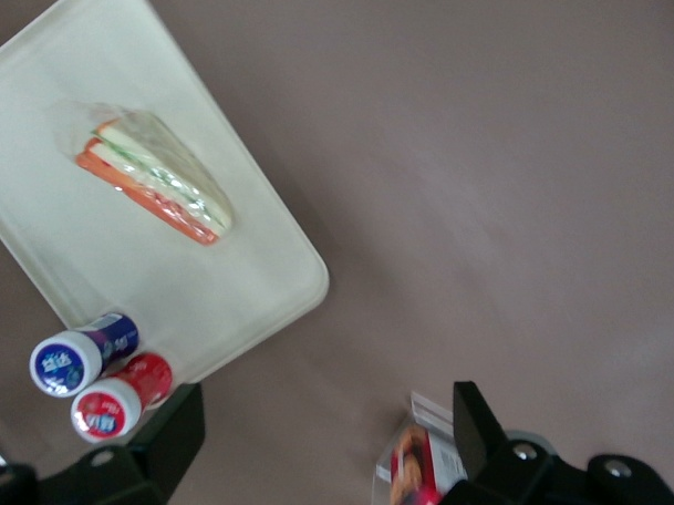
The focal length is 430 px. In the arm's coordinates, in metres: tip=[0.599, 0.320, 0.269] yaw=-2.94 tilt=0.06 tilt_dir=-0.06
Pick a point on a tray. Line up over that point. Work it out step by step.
Tray: at (96, 255)
Spot straight below the gripper: (367, 261)
Gap right in the picture ≈ -0.282 m
Gap up in the picture ≈ 0.011 m
Picture right, in the arm's axes = (cos(yaw), sin(yaw)) = (cos(-2.94), sin(-2.94)) = (-0.980, -0.200)
Picture up, in the arm's axes = (-sin(yaw), cos(yaw)) = (0.200, -0.980)
Move = gap right × picture right + gap up × picture up = -0.282 × (-0.980, -0.200) + 0.011 × (0.200, -0.980) = (0.279, 0.046) m
Target = tip + move = (0.599, 0.320) + (0.279, 0.046) = (0.878, 0.366) m
Distance to move = √(0.279² + 0.046²) = 0.283 m
Lined up already (within 0.02 m)? 0.283 ≥ 0.02, so no
